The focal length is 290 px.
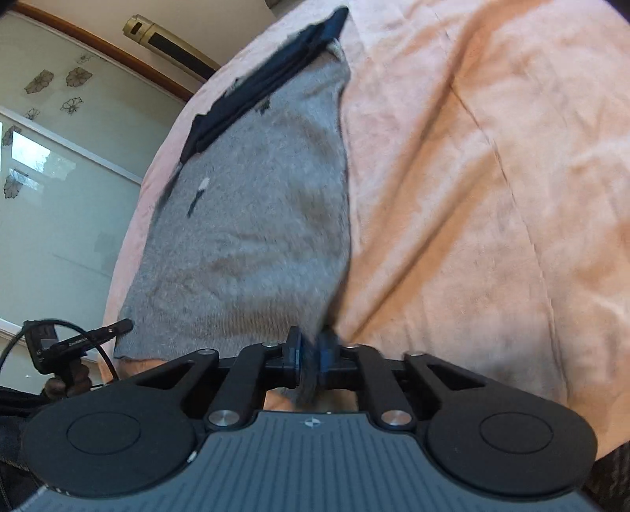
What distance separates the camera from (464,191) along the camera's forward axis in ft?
0.450

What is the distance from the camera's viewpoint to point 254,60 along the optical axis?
1.799ft

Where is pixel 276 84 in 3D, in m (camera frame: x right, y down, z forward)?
(-0.049, -0.254, 0.361)

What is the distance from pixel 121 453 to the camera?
3.8 centimetres

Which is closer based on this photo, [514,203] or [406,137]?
[514,203]

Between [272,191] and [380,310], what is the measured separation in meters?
0.155

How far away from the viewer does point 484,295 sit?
4.49 inches

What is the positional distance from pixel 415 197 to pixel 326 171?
0.081 metres

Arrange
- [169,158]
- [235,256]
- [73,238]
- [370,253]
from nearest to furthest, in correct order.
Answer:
1. [370,253]
2. [235,256]
3. [169,158]
4. [73,238]

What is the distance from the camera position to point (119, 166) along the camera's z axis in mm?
1058

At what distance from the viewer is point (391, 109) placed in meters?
0.193

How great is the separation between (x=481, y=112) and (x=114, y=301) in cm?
77.2

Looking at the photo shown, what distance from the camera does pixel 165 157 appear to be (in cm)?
72.9

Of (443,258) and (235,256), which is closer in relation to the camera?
(443,258)

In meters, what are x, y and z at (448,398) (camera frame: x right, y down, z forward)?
(0.033, 0.033, 0.060)

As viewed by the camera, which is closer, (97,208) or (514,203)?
(514,203)

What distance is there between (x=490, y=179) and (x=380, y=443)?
13.8 cm

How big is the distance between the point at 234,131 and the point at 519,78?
1.251 ft

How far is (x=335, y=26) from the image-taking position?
306 millimetres

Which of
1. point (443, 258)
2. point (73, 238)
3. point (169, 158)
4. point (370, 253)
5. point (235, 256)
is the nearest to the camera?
point (443, 258)

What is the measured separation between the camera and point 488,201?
0.126 meters

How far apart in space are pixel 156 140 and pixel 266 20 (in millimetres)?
859

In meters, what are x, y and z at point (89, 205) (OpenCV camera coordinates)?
(-0.858, -0.225, 0.888)
